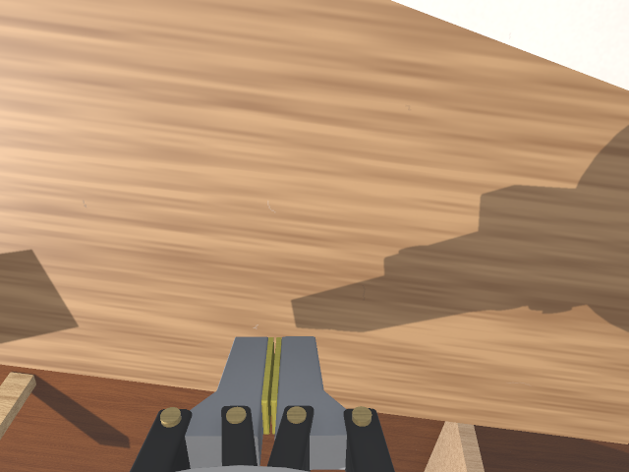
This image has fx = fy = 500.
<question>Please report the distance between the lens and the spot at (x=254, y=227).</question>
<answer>0.14 m.</answer>
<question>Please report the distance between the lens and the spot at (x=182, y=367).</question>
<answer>0.17 m.</answer>
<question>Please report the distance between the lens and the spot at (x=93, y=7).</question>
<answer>0.11 m.</answer>
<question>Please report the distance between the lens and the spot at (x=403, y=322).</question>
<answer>0.15 m.</answer>
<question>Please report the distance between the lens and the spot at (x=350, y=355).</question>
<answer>0.16 m.</answer>
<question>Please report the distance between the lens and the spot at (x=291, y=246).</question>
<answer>0.14 m.</answer>
